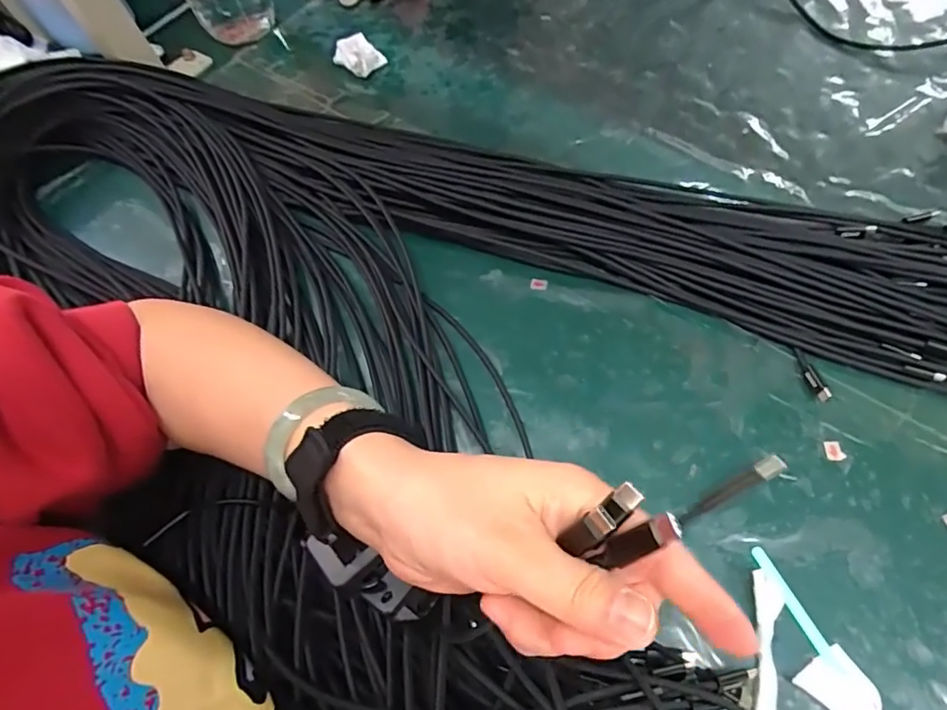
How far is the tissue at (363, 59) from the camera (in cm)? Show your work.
Edge pixels: (338, 39), (373, 74)
Actual size ≈ 4.3 cm
Size in pixels = √((373 − 338)² + (74 − 39)²) = 49 px
Focal length ≈ 540 px
Distance from the camera = focal length × actual size ÷ size in pixels = 540 × 4.3 ÷ 49 = 47.4 cm
